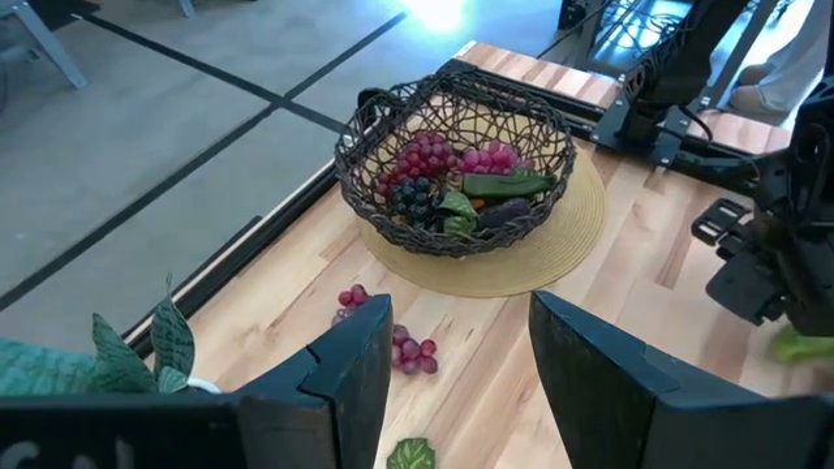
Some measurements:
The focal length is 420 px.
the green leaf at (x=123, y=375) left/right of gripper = left
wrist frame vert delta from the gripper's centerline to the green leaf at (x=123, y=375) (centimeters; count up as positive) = -15.1
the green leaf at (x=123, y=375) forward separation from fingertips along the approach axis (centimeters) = 16.5
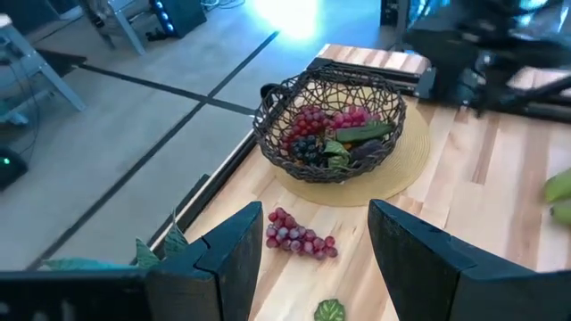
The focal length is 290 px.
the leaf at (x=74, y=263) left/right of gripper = left
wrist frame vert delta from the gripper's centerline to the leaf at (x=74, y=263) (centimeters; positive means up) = -17.3
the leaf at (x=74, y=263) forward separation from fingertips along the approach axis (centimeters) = 18.1
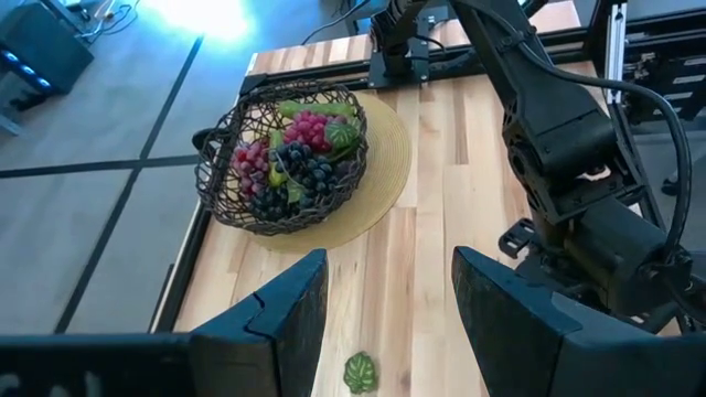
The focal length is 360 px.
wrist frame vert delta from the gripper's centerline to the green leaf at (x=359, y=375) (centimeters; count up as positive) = -32.8
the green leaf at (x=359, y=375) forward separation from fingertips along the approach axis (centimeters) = 27.4
